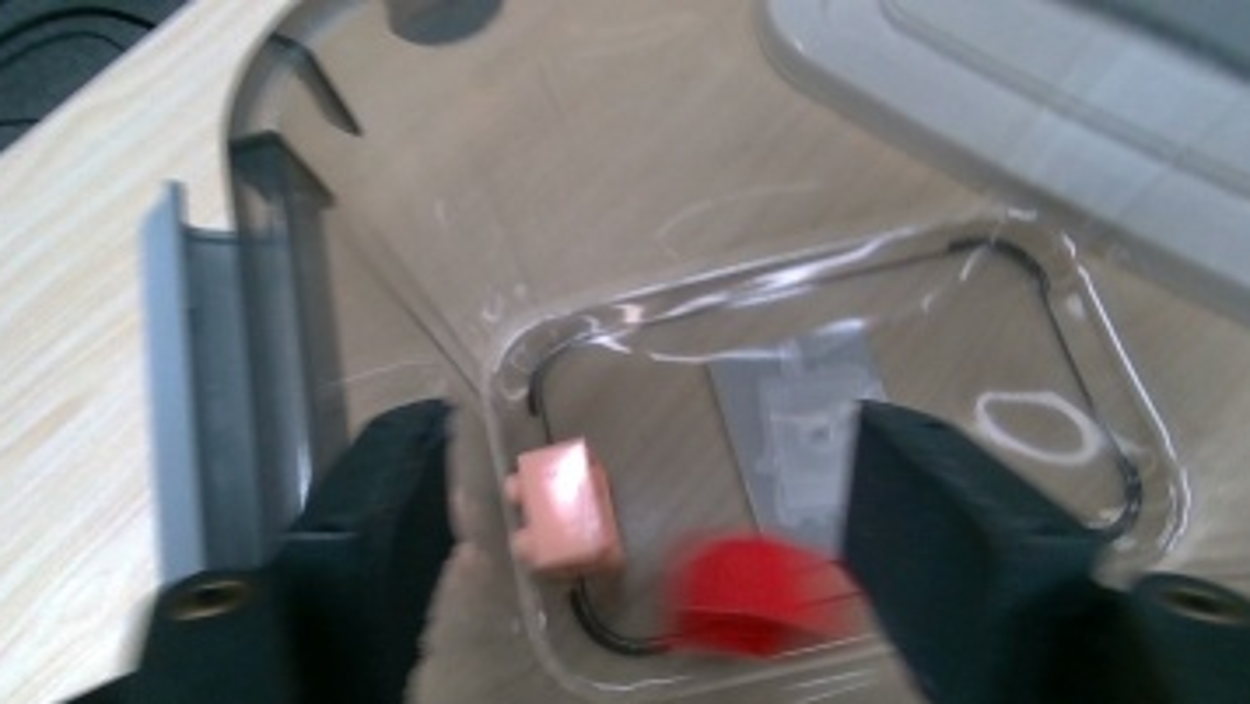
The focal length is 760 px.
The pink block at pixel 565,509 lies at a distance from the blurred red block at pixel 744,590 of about 5.8 cm.
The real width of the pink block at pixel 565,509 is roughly 2.6 cm.
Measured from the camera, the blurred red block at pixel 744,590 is 21.7 cm away.
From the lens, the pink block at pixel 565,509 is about 20.4 cm away.
